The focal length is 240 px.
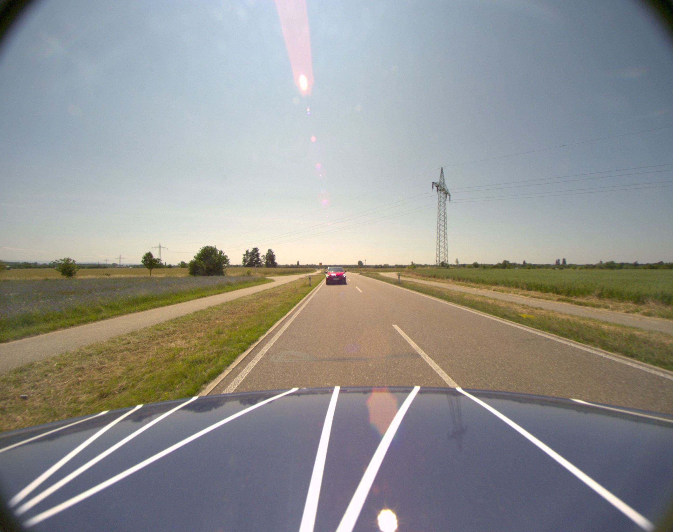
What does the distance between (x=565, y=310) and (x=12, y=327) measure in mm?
18365

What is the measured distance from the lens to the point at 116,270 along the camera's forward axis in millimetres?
53862

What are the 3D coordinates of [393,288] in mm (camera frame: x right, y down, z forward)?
(3945, 1401, 16779)

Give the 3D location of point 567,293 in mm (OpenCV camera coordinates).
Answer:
(11903, 1270, 12270)

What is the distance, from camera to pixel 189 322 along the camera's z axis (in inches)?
308

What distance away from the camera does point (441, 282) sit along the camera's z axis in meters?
22.9

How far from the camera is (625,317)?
8.18 m

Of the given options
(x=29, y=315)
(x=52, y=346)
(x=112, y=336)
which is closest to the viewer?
(x=52, y=346)

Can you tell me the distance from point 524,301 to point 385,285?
922 cm

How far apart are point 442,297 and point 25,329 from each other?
1508cm

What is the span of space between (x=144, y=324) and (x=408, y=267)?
56.3m

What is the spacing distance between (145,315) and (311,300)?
275 inches

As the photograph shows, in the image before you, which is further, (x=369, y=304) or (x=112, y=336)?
(x=369, y=304)

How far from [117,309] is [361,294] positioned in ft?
36.8

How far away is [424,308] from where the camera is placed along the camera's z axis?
8843mm

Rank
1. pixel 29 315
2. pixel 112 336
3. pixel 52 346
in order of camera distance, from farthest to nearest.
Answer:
pixel 29 315 > pixel 112 336 > pixel 52 346

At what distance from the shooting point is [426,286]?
18104 mm

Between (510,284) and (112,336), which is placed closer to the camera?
(112,336)

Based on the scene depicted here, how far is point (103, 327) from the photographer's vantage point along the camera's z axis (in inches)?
304

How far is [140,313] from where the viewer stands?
9867 millimetres

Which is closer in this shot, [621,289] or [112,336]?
[112,336]

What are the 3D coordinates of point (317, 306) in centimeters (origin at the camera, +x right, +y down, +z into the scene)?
(-88, 162, 1006)

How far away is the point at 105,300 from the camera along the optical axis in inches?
404
